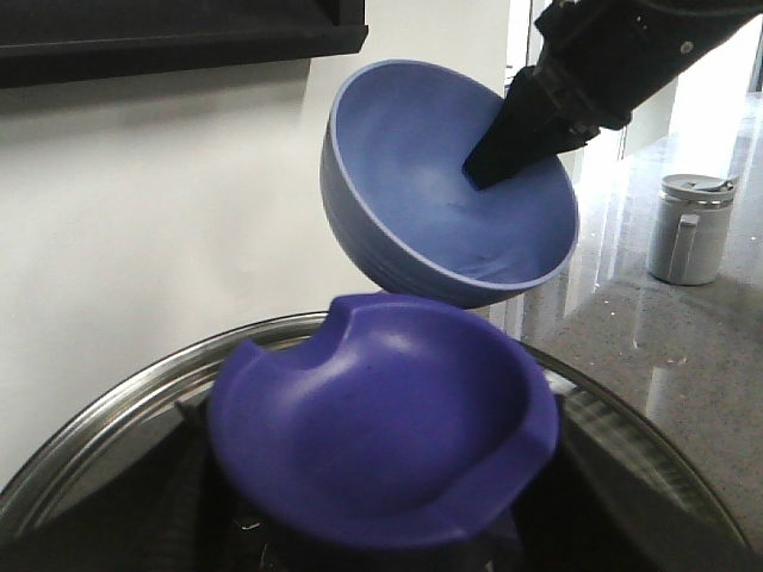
Input: Looking at the deep-blue knob, how wide is it? I need it in millimeters. Return JSON.
Output: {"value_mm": 48}
Input: I need to know which is nearer the camera, the deep-blue knob or the grey canister. Return JSON.
Output: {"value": "deep-blue knob"}
Input: how far between the lighter blue bowl at pixel x=448, y=178 and the counter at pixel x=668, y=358
I need it in millimeters. Return JSON.
Output: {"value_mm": 391}
